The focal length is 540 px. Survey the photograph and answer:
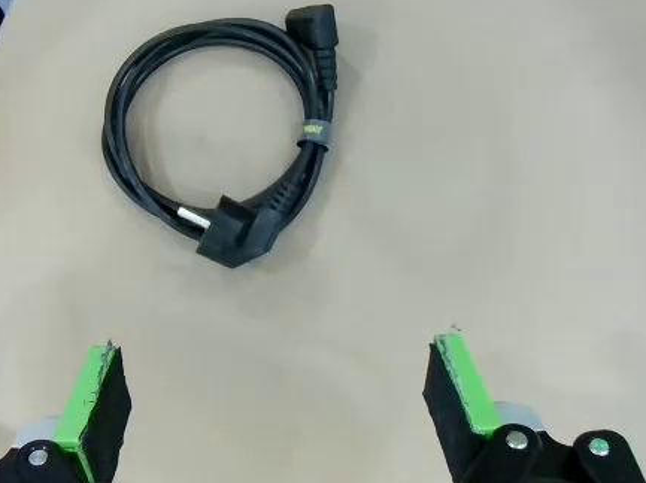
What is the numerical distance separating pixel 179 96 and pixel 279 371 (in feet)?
0.61

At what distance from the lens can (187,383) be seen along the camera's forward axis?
31.9cm

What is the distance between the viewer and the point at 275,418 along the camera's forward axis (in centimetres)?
31.2

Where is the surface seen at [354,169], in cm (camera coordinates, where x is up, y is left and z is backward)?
(4.3, -1.9, -32.3)

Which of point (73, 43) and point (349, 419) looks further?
point (73, 43)

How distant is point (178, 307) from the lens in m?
0.32

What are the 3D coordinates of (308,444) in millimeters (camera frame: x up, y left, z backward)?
(-122, 7, -309)

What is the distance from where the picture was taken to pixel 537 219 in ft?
1.02

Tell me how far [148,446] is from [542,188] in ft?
0.96

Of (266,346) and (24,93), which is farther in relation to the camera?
(24,93)

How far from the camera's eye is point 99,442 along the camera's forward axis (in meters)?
0.11

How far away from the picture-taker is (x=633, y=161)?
30.9 centimetres

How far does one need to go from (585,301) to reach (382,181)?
0.480ft

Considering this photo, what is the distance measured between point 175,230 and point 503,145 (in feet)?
0.69

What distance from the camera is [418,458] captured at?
0.30 m

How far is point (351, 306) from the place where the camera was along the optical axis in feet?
1.03

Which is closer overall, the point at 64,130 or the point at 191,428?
the point at 191,428

